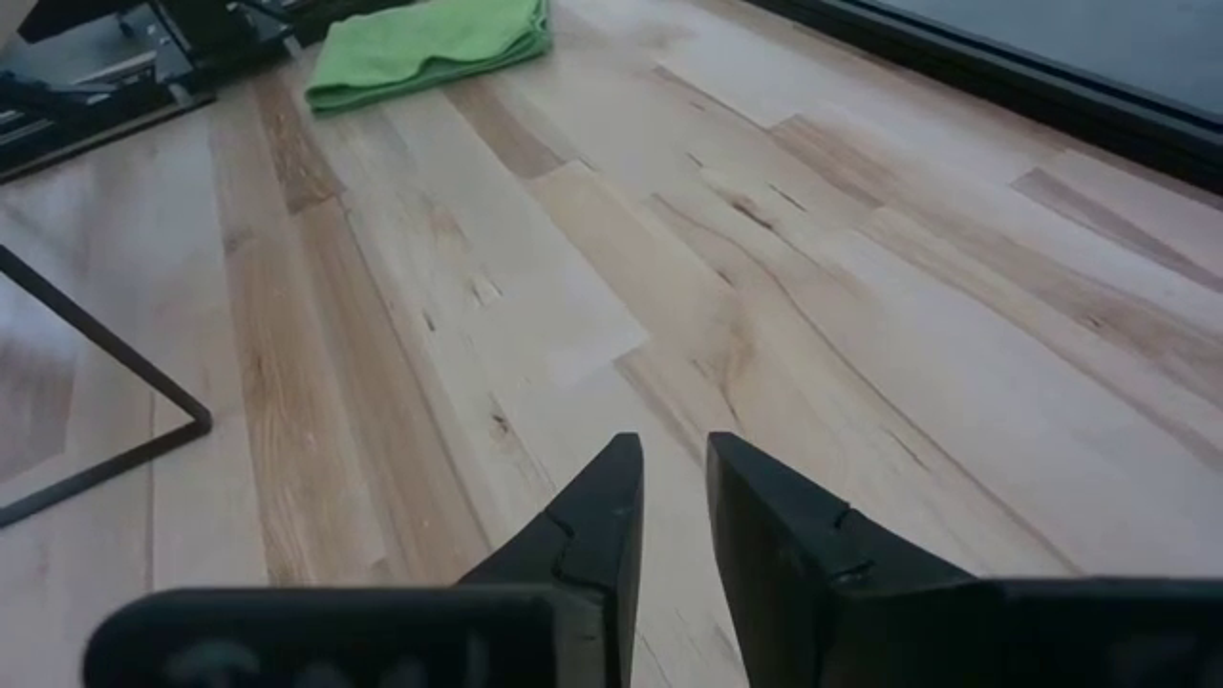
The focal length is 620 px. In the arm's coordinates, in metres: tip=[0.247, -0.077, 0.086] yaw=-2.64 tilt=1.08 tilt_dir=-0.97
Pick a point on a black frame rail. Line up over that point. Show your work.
Black frame rail: pixel (44, 497)
Where the gripper would land: (708, 634)
Offset right in the image ~ -0.292 m
Offset up in the image ~ 0.071 m
Image right, in the arm's axes = (cos(yaw), sin(yaw)) = (cos(-2.64), sin(-2.64)) = (-0.877, -0.481)
Image up, in the arm's axes = (-sin(yaw), cos(yaw)) = (0.481, -0.877)
Move = offset right * image right + offset up * image up = -0.292 * (-0.877, -0.481) + 0.071 * (0.481, -0.877) = (0.290, 0.078) m
Target = tip + move = (0.247, -0.077) + (0.290, 0.078) = (0.537, 0.001) m
Length of the move = sqrt(0.290**2 + 0.078**2) = 0.300 m
Already lined up (within 0.02 m)? 0.300 >= 0.02, so no
